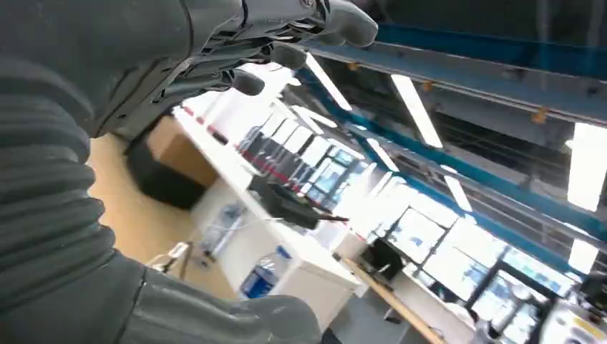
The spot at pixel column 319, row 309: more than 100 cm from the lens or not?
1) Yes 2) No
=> 2
